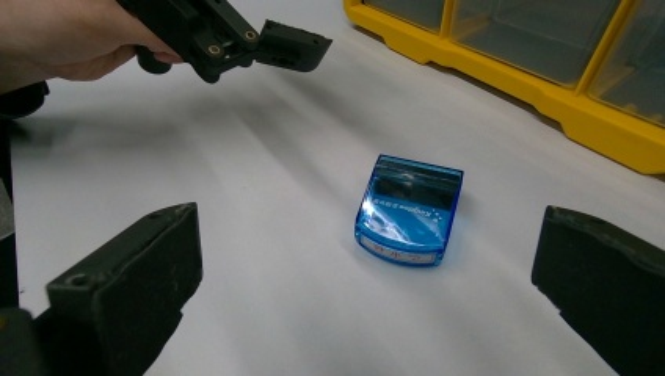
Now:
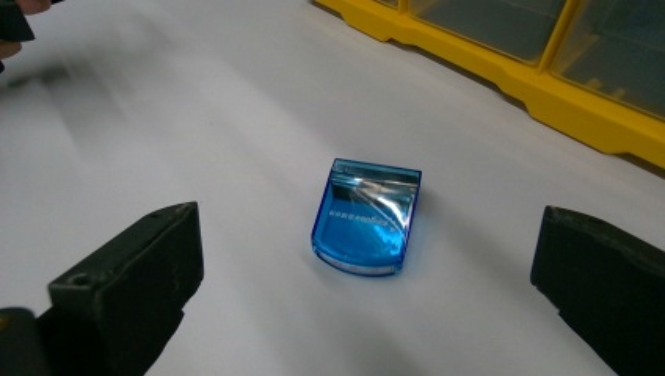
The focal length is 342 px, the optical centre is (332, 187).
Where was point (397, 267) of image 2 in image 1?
[438, 256]
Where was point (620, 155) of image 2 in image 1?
[657, 176]
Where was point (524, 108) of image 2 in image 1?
[560, 129]
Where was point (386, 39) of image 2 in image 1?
[425, 62]
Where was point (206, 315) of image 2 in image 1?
[245, 289]
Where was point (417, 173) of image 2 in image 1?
[459, 172]
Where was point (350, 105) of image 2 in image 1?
[390, 115]
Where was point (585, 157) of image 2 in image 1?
[622, 176]
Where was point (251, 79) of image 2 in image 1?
[297, 87]
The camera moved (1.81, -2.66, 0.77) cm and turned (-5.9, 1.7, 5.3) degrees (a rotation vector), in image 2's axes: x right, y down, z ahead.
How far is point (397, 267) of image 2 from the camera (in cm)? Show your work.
Match in image 1: (438, 256)
Lens distortion: small
Without the rotation = (438, 256) rotated by (5.9, -1.7, -5.3) degrees = (430, 210)
Parallax in y = 210 - 267 = -57 px
Pixels from centre = 210 - 187 = 23 px
Depth = (focal length · move down - pixels from centre · move ahead) / parallax = (342 · (-2.66) - 23 · 0.77) / (-57) = (-909.72 - 17.71) / (-57) = -927.43 / (-57) = 16.3 cm
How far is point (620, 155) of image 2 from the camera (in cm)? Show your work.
Match in image 1: (657, 176)
Lens distortion: small
Without the rotation = (657, 176) rotated by (5.9, -1.7, -5.3) degrees = (638, 112)
Parallax in y = 112 - 155 = -43 px
Pixels from centre = 112 - 187 = -75 px
Depth = (focal length · move down - pixels from centre · move ahead) / parallax = (342 · (-2.66) - (-75) · 0.77) / (-43) = (-909.72 - (-57.75)) / (-43) = -851.97 / (-43) = 19.8 cm
